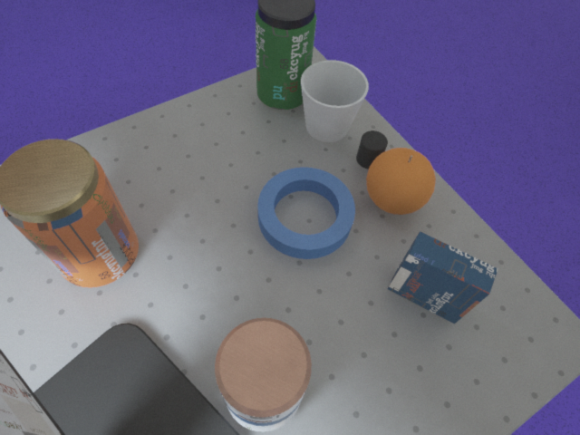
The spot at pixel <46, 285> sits 47.3 centimeters from the camera.
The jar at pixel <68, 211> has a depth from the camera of 36.1 centimeters.
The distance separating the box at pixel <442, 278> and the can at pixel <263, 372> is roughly 19.5 centimeters.
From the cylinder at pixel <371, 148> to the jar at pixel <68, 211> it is 34.5 centimeters.
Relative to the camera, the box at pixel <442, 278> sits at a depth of 41.8 centimeters.
